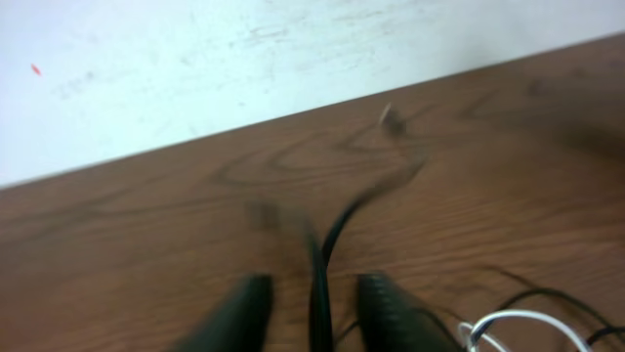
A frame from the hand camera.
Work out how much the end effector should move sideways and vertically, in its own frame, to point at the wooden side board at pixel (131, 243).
left 25 cm, then down 19 cm
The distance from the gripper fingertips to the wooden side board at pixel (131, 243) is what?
41 cm
